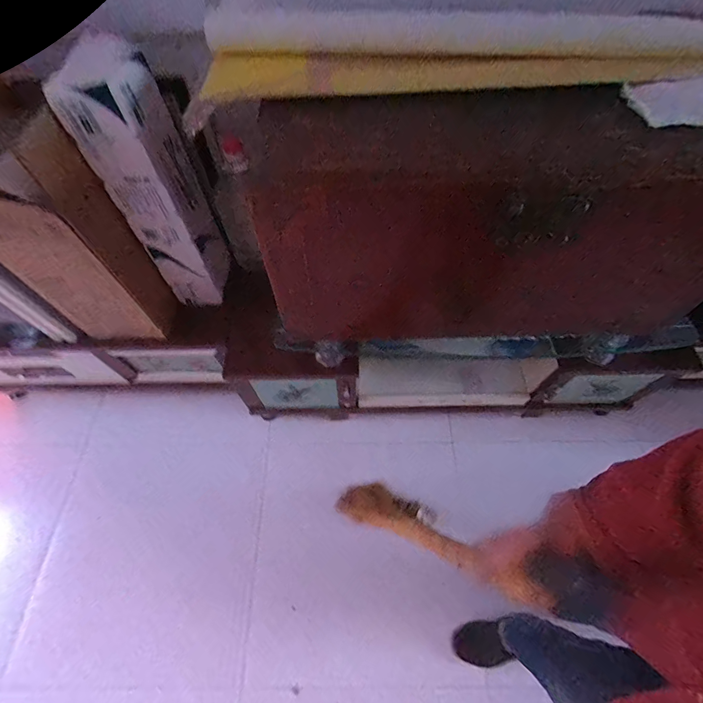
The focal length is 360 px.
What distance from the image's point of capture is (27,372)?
1100mm

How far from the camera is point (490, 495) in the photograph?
121.3cm

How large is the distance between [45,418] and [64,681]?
75.4 centimetres

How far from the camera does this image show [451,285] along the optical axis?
93.5 cm

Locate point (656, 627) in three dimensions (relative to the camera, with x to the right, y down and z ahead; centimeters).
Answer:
(29.7, 26.9, 35.2)

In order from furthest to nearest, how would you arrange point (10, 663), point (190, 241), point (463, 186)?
point (10, 663), point (190, 241), point (463, 186)

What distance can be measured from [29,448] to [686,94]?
1.835m

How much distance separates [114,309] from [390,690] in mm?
1122

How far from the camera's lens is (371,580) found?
40.37 inches

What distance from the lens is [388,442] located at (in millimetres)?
1241

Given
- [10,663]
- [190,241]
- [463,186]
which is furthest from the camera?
[10,663]

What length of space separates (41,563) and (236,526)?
540mm

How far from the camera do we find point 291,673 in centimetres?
88.4

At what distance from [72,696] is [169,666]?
22.5 cm

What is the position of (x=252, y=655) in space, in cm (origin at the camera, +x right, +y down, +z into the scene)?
(-24.8, 76.4, 90.8)

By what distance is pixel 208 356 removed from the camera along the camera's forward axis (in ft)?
3.401

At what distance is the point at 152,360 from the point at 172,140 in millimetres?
616

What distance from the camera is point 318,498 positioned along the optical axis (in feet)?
3.773

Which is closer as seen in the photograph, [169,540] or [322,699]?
[322,699]

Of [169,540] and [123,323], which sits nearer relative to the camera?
[123,323]

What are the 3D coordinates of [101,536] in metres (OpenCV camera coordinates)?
(-0.731, 0.540, 1.056)

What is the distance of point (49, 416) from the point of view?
48.45 inches

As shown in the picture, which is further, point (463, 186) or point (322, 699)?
point (322, 699)
